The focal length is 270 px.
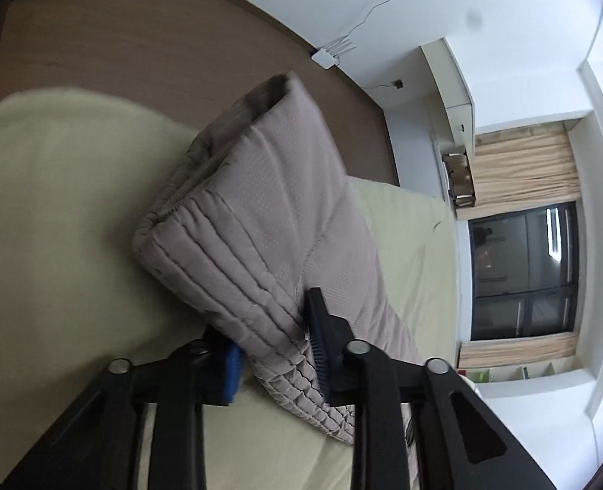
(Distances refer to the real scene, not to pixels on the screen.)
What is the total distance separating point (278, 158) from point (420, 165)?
2.202 metres

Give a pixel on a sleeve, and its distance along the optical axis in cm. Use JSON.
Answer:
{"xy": [268, 192], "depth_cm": 9.1}

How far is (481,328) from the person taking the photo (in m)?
2.673

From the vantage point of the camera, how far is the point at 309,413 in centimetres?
14.1

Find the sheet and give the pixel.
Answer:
(48, 219)

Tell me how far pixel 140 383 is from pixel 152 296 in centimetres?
4.7

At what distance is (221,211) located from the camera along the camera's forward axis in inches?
3.06

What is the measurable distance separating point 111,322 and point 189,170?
0.236ft

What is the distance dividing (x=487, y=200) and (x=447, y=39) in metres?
1.779

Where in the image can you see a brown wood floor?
(135, 46)

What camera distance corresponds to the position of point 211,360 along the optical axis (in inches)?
3.05

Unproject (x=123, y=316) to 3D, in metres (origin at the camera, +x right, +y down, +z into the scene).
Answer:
(-0.071, 0.030, 0.089)

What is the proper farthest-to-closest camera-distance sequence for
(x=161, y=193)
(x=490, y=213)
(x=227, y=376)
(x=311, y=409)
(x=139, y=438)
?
(x=490, y=213), (x=311, y=409), (x=161, y=193), (x=227, y=376), (x=139, y=438)

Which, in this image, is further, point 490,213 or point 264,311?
point 490,213

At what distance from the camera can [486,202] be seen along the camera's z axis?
7.584ft

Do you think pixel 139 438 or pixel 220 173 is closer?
pixel 139 438

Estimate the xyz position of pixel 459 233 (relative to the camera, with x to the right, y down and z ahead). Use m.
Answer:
(1.781, -0.105, 2.654)

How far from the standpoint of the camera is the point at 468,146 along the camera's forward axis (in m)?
1.803

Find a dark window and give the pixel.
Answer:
[523, 270]

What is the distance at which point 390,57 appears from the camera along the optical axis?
135.3 cm

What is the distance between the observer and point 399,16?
0.955m
